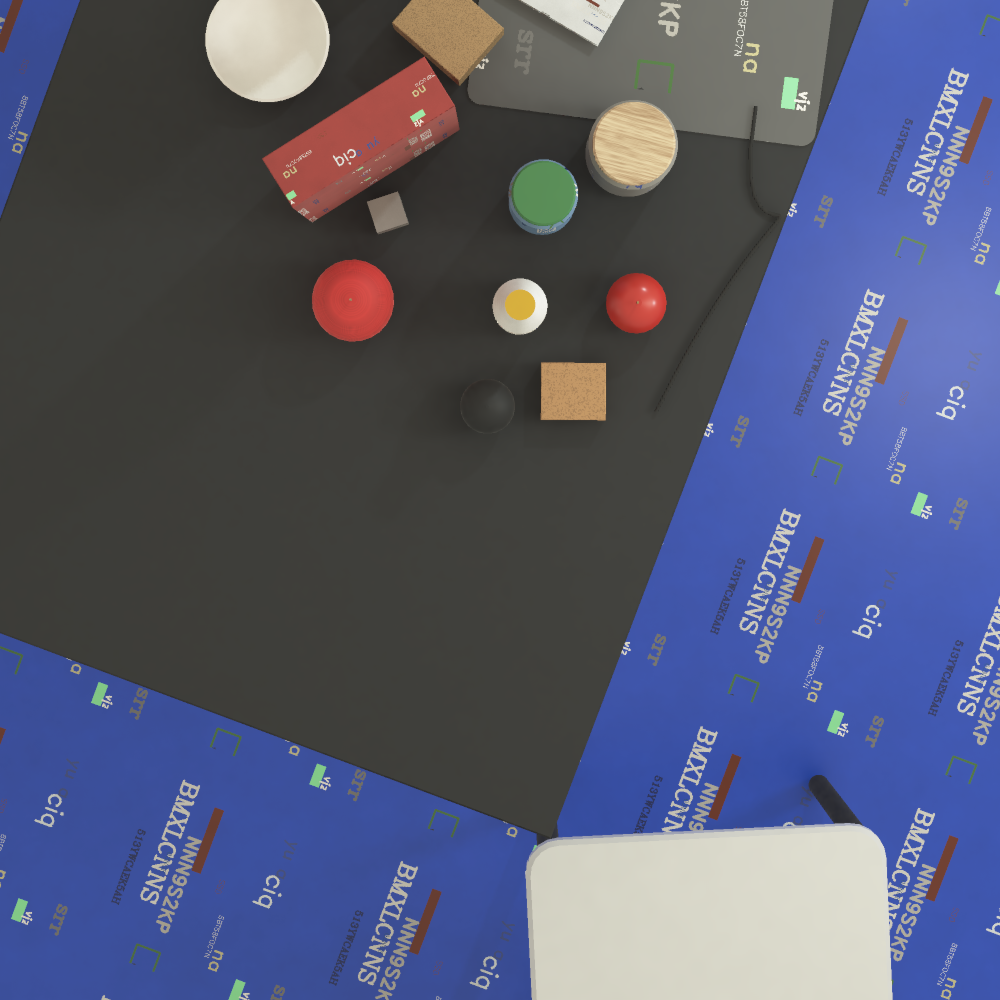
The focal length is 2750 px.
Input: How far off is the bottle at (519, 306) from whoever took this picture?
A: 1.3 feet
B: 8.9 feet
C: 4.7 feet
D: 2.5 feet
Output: B: 8.9 feet
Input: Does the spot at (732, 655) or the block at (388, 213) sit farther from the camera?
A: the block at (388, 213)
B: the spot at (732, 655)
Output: B: the spot at (732, 655)
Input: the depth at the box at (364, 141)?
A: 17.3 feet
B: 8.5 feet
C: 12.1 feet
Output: B: 8.5 feet
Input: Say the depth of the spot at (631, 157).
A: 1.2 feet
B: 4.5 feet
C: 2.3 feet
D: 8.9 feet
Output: D: 8.9 feet
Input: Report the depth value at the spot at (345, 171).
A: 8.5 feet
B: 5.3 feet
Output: A: 8.5 feet
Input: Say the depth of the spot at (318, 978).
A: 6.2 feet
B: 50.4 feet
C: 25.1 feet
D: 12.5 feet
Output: D: 12.5 feet
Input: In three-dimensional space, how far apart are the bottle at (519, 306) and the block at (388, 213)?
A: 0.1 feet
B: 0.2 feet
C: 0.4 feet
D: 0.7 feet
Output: D: 0.7 feet
